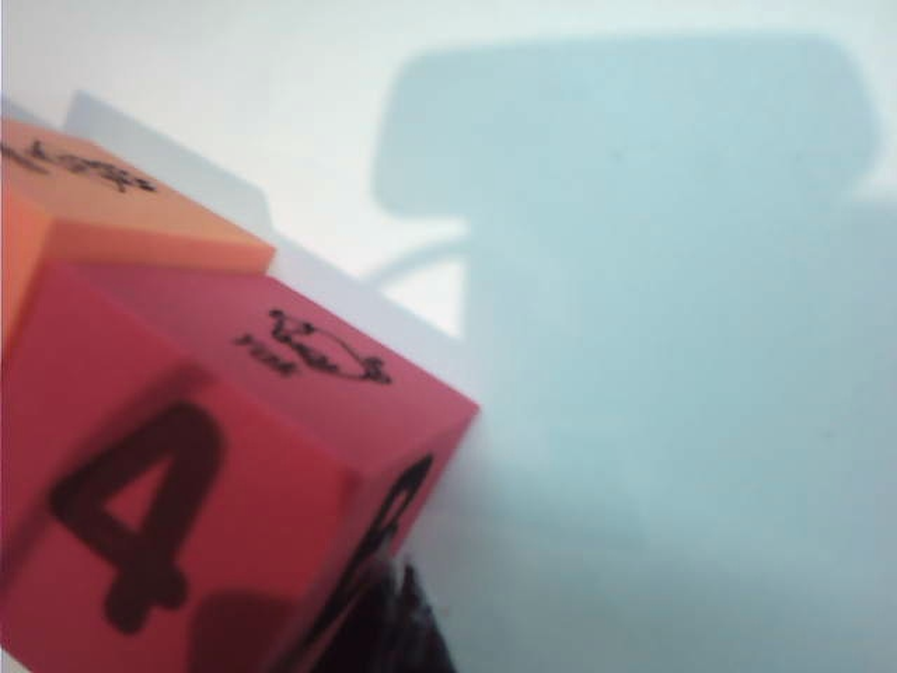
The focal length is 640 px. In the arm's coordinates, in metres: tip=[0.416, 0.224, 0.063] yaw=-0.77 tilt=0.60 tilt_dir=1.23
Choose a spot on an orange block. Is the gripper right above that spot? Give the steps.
Orange block: at (79, 204)
Going straight down, the gripper lands at: (448, 530)
Gap right in the image ~ -0.039 m
Gap up in the image ~ 0.054 m
Image right, in the arm's axes = (cos(yaw), sin(yaw)) = (cos(-0.77), sin(-0.77)) = (0.718, -0.696)
Image up, in the arm's axes = (-sin(yaw), cos(yaw)) = (0.696, 0.718)
Move = gap right * image right + gap up * image up = -0.039 * (0.718, -0.696) + 0.054 * (0.696, 0.718) = (0.010, 0.066) m
New position = tip + move = (0.416, 0.224) + (0.010, 0.066) = (0.426, 0.290) m
Distance to move = sqrt(0.010**2 + 0.066**2) = 0.067 m
Lined up (within 0.02 m)? 0.067 >= 0.02, so no
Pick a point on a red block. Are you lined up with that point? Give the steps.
Red block: at (219, 452)
Going straight down, the gripper lands at: (448, 530)
Gap right in the image ~ -0.012 m
Gap up in the image ~ 0.024 m
Image right, in the arm's axes = (cos(yaw), sin(yaw)) = (cos(-0.77), sin(-0.77)) = (0.718, -0.696)
Image up, in the arm's axes = (-sin(yaw), cos(yaw)) = (0.696, 0.718)
Move = gap right * image right + gap up * image up = -0.012 * (0.718, -0.696) + 0.024 * (0.696, 0.718) = (0.008, 0.026) m
New position = tip + move = (0.416, 0.224) + (0.008, 0.026) = (0.424, 0.250) m
Distance to move = sqrt(0.008**2 + 0.026**2) = 0.027 m
Lined up (within 0.02 m)? 0.027 >= 0.02, so no
